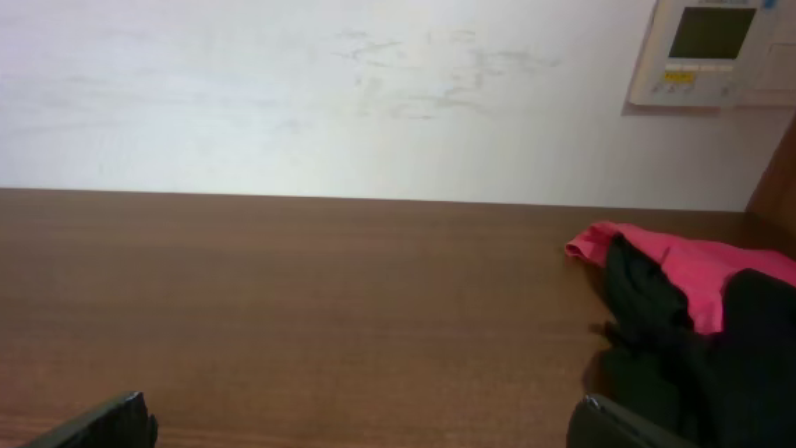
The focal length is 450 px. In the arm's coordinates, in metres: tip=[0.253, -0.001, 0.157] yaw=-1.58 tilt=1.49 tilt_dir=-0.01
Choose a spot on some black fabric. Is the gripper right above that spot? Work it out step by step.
Black fabric: pixel (718, 385)
Going straight down, the gripper lands: below the image
Offset right in the image ≈ 0.241 m
Offset up in the image ≈ 0.152 m
Image right, in the arm's axes = (cos(yaw), sin(yaw)) = (cos(-1.58), sin(-1.58)) = (-0.009, -1.000)
Image up, in the arm's axes = (-sin(yaw), cos(yaw)) = (1.000, -0.009)
Move = offset right × image right + offset up × image up = 0.241 × (-0.009, -1.000) + 0.152 × (1.000, -0.009) = (0.150, -0.242) m
Target = tip + move = (0.253, -0.001) + (0.150, -0.242) = (0.403, -0.243) m
Distance to move = √(0.150² + (-0.242)²) = 0.285 m
Lined up (within 0.02 m)? 0.285 ≥ 0.02, so no
